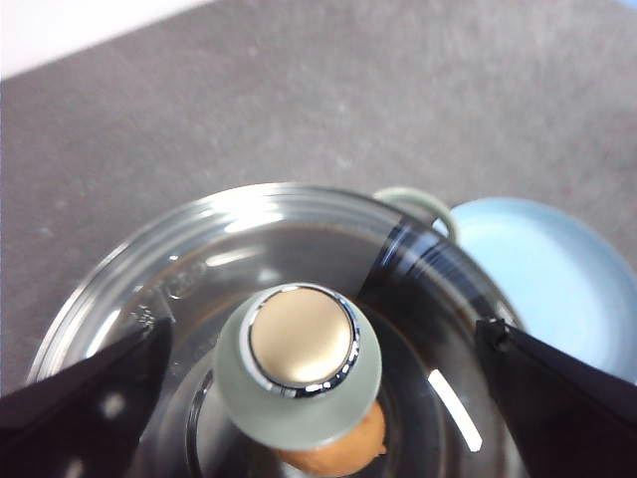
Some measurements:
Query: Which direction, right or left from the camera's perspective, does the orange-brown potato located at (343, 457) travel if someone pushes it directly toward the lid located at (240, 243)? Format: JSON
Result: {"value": "left"}
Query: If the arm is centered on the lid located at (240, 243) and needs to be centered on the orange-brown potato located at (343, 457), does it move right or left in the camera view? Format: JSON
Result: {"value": "right"}
